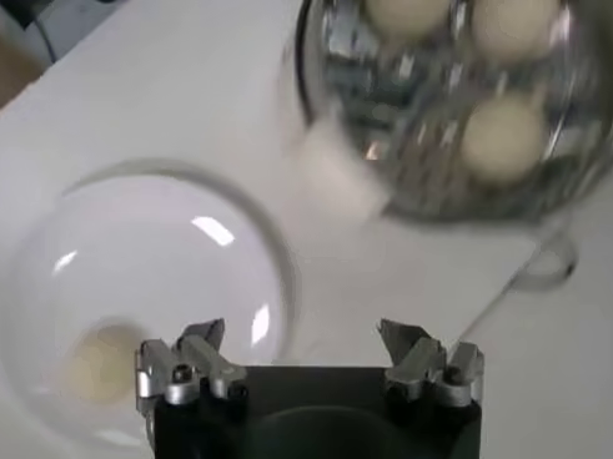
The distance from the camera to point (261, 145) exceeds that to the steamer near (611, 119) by 13.9cm.
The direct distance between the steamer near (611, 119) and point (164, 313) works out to 47.6cm.
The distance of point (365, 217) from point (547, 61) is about 24.7cm.
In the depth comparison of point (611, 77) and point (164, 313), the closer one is point (611, 77).
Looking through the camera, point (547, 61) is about 39.8cm away.
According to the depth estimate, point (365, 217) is 52.6cm from the camera.
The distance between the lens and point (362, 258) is 52.7cm.
